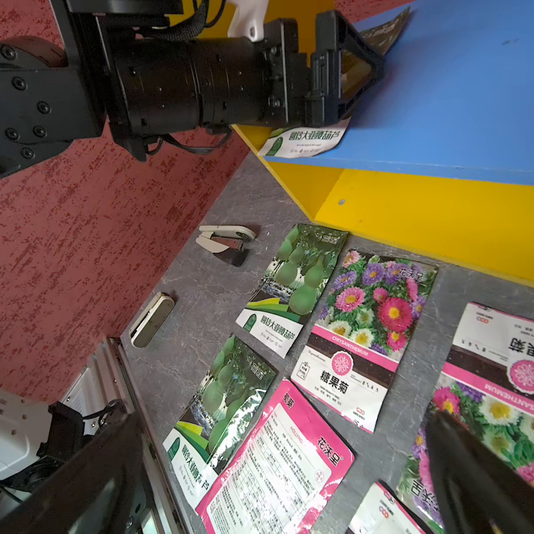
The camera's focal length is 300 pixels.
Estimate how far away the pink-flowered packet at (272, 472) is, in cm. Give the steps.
Physical span ~ 11.4 cm
Opposite edges: (238, 449), (324, 507)
Apparent span = sqrt((324 - 238)**2 + (507 - 449)**2) = 104 px
Depth = focal length * physical span / apparent span = 300 * 11.4 / 104 = 32.9 cm
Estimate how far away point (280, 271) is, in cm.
45.7
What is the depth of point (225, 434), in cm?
37.6
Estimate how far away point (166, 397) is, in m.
0.48
